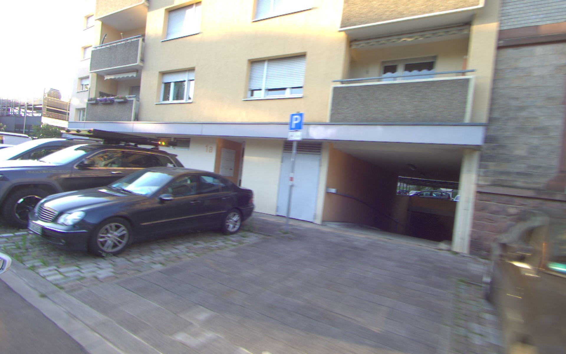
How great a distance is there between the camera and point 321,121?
354 inches

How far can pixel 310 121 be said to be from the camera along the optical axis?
9177 mm

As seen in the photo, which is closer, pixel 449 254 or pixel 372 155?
pixel 449 254

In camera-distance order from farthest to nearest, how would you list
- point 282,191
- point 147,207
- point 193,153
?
point 193,153
point 282,191
point 147,207

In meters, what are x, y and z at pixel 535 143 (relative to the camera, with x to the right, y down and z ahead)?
(5.57, -0.88, 6.46)

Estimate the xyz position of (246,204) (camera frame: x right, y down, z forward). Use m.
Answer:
(-0.94, 0.46, 7.27)

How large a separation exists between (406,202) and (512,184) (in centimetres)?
1715

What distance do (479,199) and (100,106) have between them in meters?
17.0

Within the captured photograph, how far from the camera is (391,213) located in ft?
60.6

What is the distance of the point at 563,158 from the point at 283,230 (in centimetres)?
637

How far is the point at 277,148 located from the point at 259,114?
1.35 m

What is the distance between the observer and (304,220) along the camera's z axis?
931cm

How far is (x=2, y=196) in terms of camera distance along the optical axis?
524 cm

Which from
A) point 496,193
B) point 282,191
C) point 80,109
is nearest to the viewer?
point 496,193

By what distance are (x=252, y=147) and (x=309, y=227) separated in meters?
3.77

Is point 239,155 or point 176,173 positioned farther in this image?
point 239,155

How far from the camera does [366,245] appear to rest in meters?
6.93

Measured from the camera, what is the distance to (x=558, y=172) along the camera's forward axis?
246 inches

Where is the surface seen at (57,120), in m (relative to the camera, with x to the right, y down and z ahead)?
(-33.64, -9.14, 43.19)

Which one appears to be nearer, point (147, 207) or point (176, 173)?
point (147, 207)

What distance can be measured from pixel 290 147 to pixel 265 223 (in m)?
2.73

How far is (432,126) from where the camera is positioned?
269 inches

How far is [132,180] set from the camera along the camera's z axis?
5.72 m
